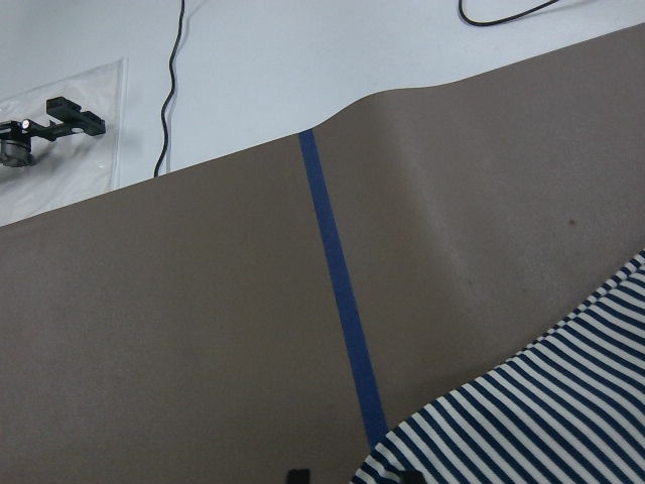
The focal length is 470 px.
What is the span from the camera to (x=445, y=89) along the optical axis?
0.978ft

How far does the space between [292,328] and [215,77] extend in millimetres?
377

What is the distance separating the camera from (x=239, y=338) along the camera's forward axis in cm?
25.0

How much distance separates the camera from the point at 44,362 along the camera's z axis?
0.894 feet

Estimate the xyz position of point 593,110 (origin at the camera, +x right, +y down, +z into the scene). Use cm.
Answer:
(15.3, -7.6, 26.5)

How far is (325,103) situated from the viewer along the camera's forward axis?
1.532 feet

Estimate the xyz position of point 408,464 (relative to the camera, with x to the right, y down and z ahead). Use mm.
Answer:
(34, 86, 184)

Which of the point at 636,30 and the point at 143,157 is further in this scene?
the point at 143,157

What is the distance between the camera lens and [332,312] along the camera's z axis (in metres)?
0.245

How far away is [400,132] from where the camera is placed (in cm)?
28.9

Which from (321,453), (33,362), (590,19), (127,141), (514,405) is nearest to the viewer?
(514,405)

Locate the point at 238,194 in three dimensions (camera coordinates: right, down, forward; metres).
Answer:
(-0.054, -0.032, 0.298)

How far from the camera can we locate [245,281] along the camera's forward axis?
266mm

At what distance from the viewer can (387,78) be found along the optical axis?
46.4 cm

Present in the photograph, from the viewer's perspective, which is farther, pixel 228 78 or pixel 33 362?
pixel 228 78

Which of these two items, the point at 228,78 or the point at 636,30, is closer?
the point at 636,30

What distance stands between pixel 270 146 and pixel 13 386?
0.210m

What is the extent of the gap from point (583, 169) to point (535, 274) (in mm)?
68

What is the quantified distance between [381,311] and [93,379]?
16.4 cm

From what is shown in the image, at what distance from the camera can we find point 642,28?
0.284 m

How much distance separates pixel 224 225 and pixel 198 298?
4.9 centimetres

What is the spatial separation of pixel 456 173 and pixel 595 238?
78 mm

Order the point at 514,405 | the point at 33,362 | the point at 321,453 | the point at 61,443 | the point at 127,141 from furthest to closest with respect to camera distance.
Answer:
the point at 127,141 → the point at 33,362 → the point at 61,443 → the point at 321,453 → the point at 514,405
